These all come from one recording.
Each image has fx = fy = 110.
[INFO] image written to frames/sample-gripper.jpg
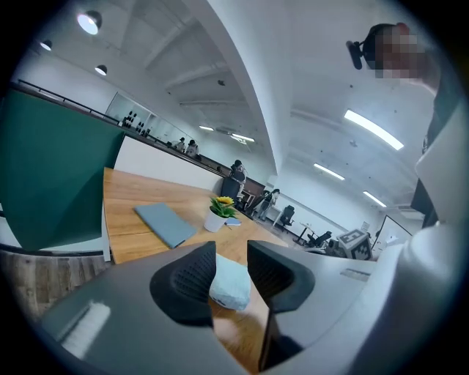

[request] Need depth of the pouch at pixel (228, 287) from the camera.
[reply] Roughly 0.7 ft
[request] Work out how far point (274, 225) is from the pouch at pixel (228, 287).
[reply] Roughly 15.7 ft
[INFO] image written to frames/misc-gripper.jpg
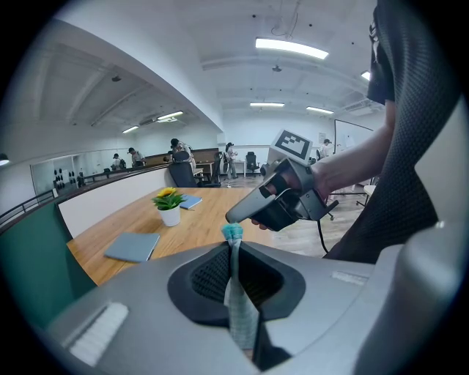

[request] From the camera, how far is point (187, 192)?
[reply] Roughly 3.1 ft
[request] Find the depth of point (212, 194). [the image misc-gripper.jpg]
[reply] Roughly 2.8 ft
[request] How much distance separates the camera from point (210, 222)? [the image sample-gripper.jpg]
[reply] Roughly 1.6 ft
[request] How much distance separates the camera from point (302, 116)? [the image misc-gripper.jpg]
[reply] Roughly 13.2 ft
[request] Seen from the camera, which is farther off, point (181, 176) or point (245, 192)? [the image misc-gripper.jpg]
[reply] Point (181, 176)
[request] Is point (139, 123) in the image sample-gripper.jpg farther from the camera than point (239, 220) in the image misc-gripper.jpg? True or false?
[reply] True
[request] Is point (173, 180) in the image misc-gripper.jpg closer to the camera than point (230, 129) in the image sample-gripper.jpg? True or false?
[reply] True
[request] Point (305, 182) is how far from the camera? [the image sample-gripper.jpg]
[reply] Roughly 14.0 ft
